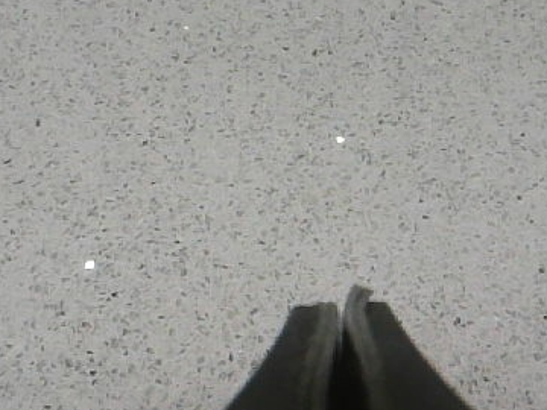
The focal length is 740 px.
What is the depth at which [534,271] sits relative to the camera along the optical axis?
28.7 cm

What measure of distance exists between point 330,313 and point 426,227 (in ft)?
0.62

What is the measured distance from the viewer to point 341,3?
364mm

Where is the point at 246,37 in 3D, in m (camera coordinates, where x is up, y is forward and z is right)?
(0.080, 0.357, -0.013)

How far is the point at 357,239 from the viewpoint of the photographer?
0.983ft

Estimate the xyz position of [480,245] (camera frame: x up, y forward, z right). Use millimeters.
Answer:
(-16, 294, 83)

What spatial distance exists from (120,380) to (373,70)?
0.17 meters

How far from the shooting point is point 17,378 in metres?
0.28

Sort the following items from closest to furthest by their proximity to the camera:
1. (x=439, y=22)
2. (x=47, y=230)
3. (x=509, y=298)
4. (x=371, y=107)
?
(x=509, y=298), (x=47, y=230), (x=371, y=107), (x=439, y=22)

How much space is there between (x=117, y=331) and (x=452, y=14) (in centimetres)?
21.3

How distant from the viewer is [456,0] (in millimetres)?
361

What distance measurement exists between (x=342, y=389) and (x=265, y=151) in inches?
8.60

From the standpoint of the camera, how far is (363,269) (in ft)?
0.96

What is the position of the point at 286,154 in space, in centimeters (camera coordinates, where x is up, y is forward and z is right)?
(2.2, 32.2, 0.6)

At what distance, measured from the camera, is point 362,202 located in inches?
12.11

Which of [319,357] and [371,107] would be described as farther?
[371,107]

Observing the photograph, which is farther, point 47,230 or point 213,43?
point 213,43

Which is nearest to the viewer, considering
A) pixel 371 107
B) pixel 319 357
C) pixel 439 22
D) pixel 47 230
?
pixel 319 357

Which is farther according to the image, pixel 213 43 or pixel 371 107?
pixel 213 43

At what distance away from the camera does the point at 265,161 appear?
32.1 centimetres

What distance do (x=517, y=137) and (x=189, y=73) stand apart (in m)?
0.15

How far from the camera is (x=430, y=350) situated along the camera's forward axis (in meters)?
0.28

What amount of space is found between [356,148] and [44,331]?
14.4 cm
